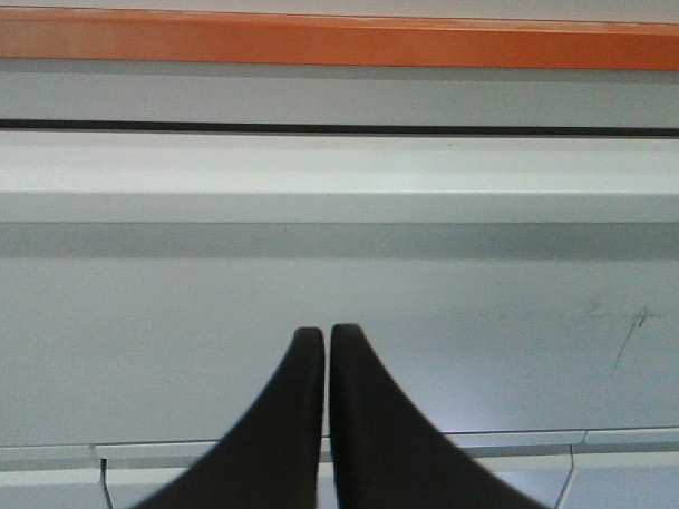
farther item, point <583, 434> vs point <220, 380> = point <583, 434>
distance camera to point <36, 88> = 30 cm
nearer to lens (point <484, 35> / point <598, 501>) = point <484, 35>
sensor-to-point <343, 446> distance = 9 cm
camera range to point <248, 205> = 29 cm
